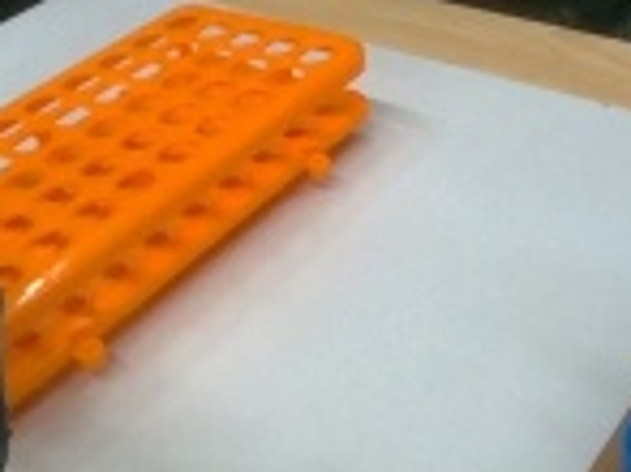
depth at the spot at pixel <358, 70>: 16.7 inches
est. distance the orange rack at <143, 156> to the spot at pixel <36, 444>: 4.7 inches
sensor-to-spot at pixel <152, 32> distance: 18.8 inches
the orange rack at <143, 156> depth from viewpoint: 15.0 inches
